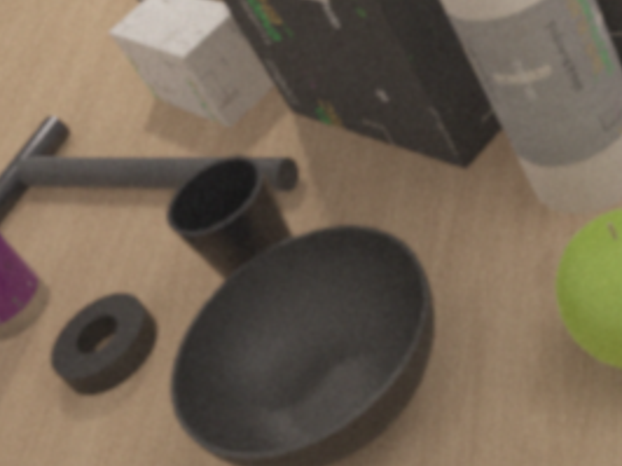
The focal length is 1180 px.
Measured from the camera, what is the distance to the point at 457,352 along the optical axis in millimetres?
666

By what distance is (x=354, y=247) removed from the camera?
0.700m

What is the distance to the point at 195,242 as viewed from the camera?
724mm

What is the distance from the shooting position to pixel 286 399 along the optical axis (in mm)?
698

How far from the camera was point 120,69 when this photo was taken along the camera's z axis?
1095 millimetres

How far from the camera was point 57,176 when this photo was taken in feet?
3.178

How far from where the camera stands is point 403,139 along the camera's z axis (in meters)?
0.802

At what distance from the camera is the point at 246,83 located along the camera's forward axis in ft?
3.061

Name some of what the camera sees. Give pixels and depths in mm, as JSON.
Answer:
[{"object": "cup", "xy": [218, 202], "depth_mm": 774}]
